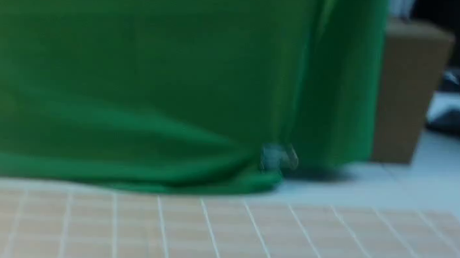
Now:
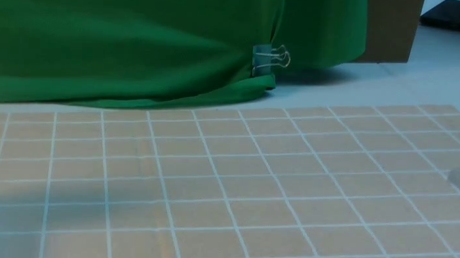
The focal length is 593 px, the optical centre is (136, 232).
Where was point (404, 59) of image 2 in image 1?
[407, 162]
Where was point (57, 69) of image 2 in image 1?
[76, 152]
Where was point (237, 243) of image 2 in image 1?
out of view
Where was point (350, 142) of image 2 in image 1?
[351, 242]
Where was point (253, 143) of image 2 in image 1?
[258, 236]
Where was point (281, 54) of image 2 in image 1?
[289, 155]
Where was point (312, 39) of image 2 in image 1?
[319, 140]
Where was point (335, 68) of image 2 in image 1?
[339, 167]
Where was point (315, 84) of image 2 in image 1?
[320, 181]
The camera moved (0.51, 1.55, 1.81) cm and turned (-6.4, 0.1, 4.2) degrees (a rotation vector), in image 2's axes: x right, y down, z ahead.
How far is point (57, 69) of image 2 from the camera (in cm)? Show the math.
In image 1: (76, 152)
Lens distortion: small
With the camera's turn undone = (76, 152) rotated by (6.4, -0.1, -4.2) degrees = (65, 88)
Shift in y = 88 - 69 = 19 px
Pixels from centre = 88 - 232 = -144 px
Depth = (focal length · move down - pixels from centre · move ahead) / shift = (593 · 1.55 - (-144) · 1.81) / 19 = (919.15 - (-260.64)) / 19 = 1179.79 / 19 = 62.1 cm
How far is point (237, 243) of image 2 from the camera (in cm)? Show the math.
In image 1: out of view, so can't triangulate
Estimated depth ≈ 43.6 cm
